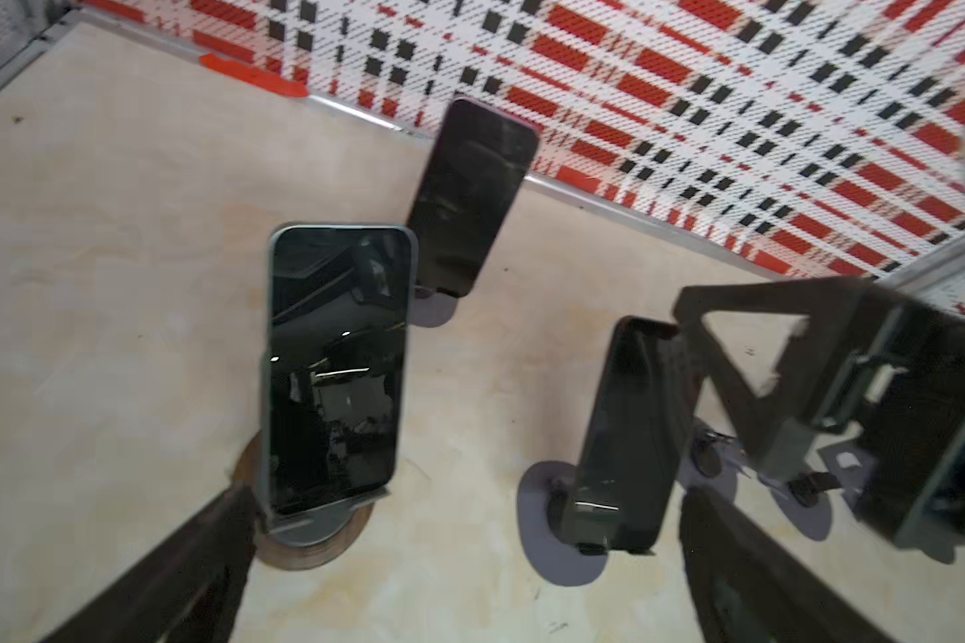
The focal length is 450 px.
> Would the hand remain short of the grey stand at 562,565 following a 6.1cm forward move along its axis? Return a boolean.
True
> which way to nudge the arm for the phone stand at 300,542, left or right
Left
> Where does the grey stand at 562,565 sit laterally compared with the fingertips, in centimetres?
Right: 7.4cm
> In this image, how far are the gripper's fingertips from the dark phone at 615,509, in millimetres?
Approximately 243mm
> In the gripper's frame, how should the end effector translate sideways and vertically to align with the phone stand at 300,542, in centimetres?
Left: 10.1cm, down: 18.5cm
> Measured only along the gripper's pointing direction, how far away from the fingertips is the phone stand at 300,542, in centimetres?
Approximately 11.5cm
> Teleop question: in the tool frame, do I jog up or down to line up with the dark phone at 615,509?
Down
